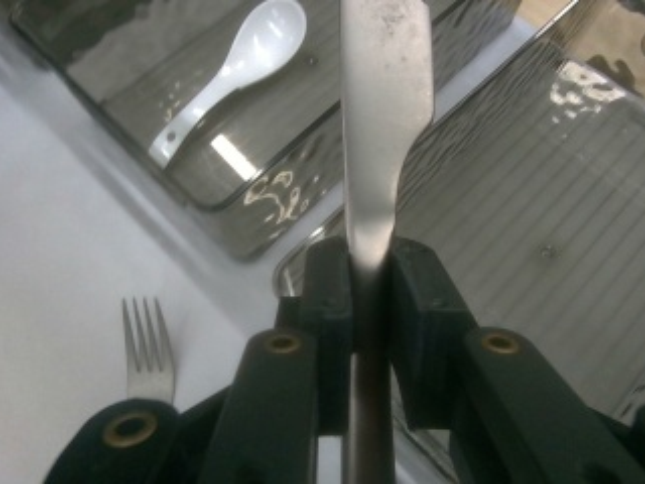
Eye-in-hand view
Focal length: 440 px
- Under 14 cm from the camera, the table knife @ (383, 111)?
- yes
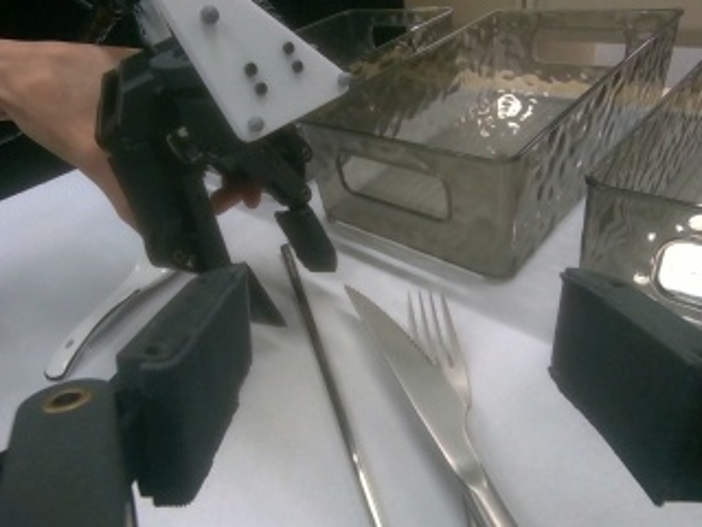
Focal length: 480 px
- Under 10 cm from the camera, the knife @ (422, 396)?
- no
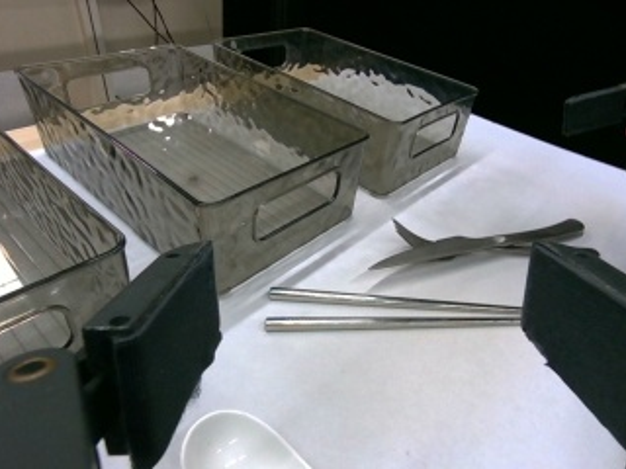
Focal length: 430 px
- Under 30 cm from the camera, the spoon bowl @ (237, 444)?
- yes
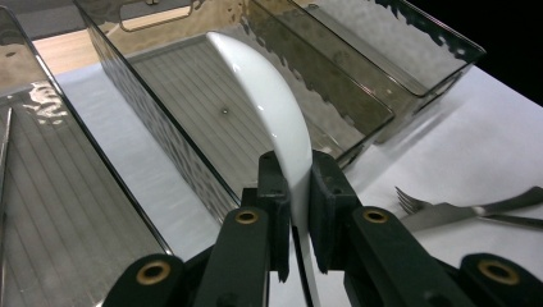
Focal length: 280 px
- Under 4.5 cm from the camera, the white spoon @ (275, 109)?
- no
